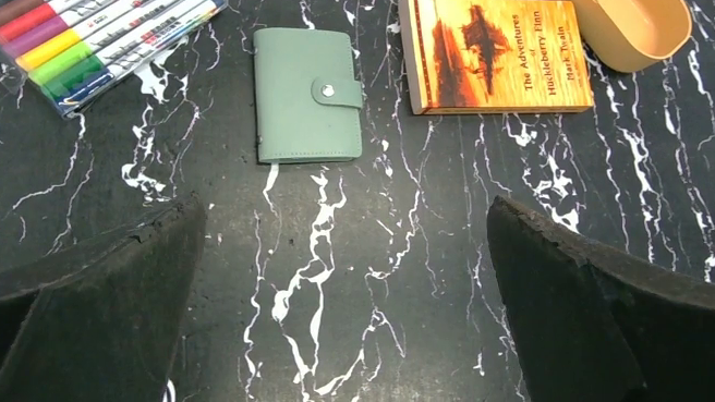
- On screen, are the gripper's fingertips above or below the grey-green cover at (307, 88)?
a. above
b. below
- b.
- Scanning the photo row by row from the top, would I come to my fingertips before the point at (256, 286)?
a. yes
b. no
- a.
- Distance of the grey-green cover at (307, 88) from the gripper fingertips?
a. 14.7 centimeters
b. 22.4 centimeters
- b.
